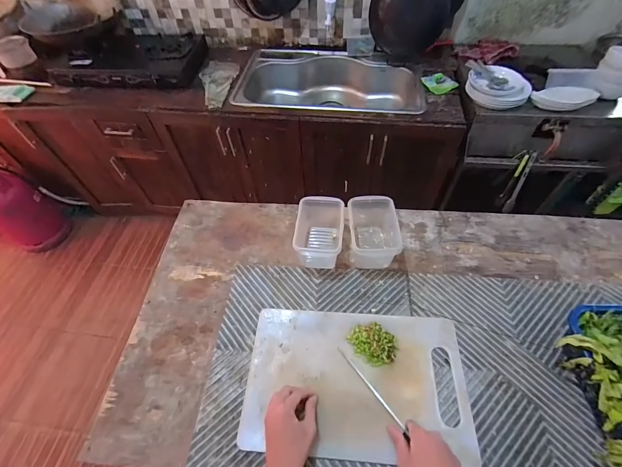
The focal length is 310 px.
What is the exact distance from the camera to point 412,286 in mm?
674

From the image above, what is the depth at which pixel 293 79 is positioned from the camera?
5.253 feet

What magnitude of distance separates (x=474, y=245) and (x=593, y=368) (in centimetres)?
32.2

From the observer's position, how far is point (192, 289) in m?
0.711

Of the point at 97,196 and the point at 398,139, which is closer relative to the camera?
the point at 398,139

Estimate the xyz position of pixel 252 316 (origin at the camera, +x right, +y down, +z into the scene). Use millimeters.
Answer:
(-124, 177, 651)

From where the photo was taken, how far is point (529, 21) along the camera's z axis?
138.0cm

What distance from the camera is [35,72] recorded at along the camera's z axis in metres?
1.546

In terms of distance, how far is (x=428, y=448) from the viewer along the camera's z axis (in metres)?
0.447

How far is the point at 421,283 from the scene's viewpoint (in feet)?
2.224

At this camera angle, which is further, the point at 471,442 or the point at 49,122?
the point at 49,122

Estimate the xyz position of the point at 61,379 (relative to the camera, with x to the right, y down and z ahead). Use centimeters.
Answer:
(-119.4, 69.7, 146.3)

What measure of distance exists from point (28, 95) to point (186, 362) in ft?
5.418

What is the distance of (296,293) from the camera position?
68.1 cm

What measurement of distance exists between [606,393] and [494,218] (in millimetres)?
422

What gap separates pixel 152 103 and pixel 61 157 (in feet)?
2.824

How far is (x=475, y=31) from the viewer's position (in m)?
1.432

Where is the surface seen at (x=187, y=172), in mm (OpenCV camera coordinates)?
(-694, -343, 1716)

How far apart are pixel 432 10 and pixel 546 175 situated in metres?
0.924

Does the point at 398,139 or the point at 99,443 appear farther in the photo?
the point at 398,139

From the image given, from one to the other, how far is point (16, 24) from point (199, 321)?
1805mm

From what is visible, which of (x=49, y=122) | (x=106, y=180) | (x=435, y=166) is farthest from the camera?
(x=106, y=180)

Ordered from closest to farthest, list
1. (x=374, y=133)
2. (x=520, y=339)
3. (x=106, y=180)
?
(x=520, y=339) → (x=374, y=133) → (x=106, y=180)
